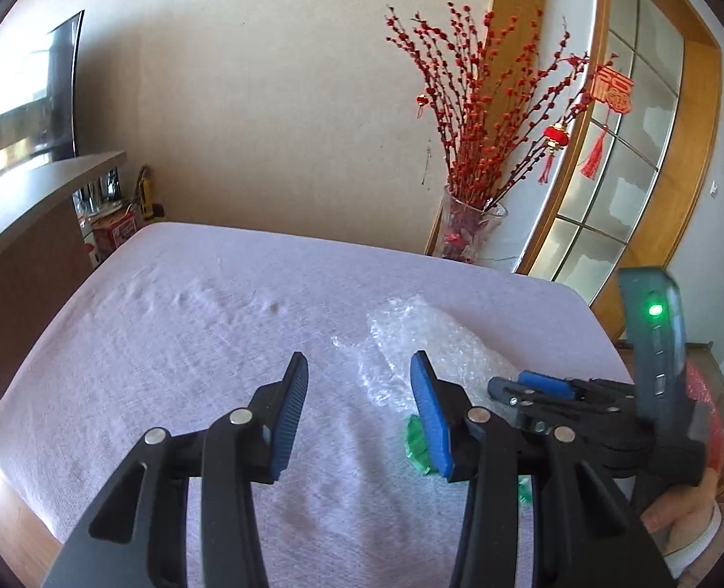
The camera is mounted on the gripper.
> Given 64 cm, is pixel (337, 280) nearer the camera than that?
yes
